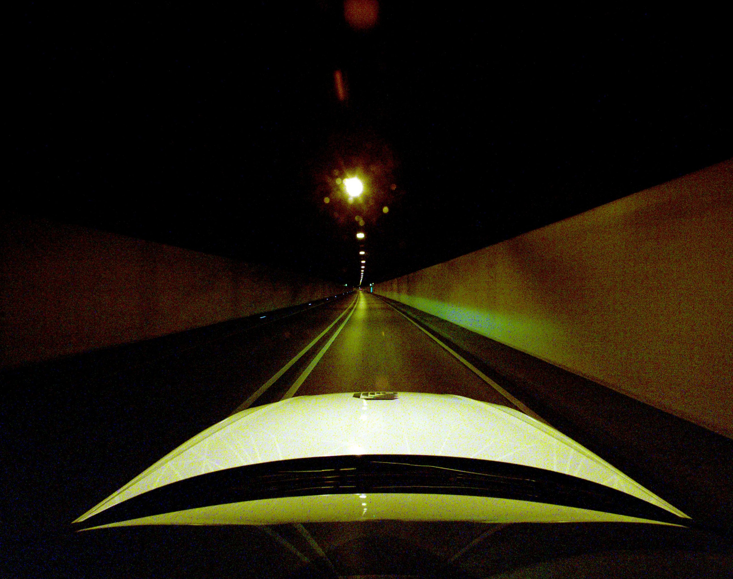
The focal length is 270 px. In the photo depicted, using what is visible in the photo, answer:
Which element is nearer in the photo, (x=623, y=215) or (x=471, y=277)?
(x=623, y=215)

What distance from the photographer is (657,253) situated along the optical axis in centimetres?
322

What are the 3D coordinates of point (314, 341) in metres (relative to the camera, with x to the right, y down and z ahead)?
(-1.69, 1.53, 8.00)

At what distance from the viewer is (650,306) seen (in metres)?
3.29

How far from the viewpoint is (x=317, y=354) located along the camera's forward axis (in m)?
6.39

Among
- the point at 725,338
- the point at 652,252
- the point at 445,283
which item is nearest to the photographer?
the point at 725,338

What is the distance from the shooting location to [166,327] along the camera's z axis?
8266mm

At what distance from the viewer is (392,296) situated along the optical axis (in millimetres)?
36731

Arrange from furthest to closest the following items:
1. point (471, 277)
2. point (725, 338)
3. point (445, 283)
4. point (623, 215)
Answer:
point (445, 283) → point (471, 277) → point (623, 215) → point (725, 338)

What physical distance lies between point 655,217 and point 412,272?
1823 cm

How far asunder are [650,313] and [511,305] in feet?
10.6

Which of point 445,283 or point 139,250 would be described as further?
point 445,283

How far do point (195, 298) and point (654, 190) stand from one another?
11.6 metres

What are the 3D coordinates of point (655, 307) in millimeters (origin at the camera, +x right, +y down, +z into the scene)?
(3345, 232, 3237)

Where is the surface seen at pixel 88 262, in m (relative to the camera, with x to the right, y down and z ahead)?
(-6.17, -0.54, 5.97)

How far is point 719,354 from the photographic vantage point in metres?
2.63

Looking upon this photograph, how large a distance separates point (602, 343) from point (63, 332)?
9.65m

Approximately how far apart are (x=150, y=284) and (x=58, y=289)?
7.30 ft

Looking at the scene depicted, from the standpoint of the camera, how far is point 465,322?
960cm

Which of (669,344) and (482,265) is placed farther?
(482,265)

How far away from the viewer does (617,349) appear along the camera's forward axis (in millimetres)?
3707

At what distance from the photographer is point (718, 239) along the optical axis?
2.67m

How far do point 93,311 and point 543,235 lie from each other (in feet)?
31.8
